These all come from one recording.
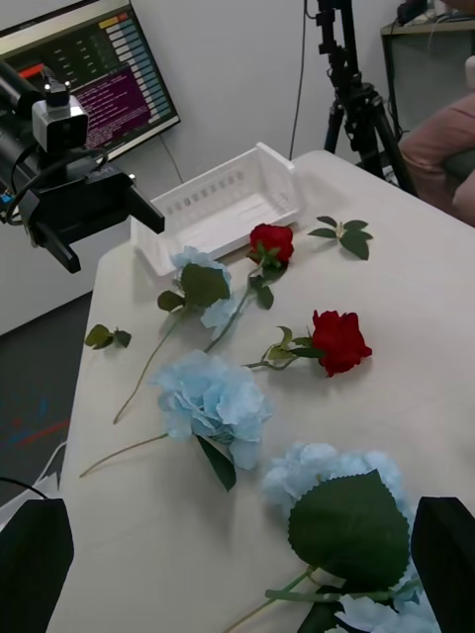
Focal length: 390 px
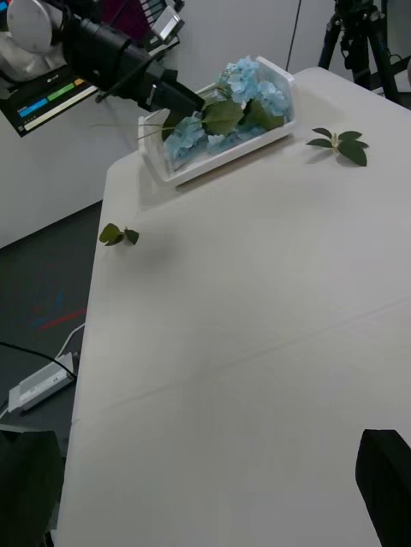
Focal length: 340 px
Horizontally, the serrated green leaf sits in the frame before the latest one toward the right.
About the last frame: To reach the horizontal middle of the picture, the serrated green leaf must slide left.
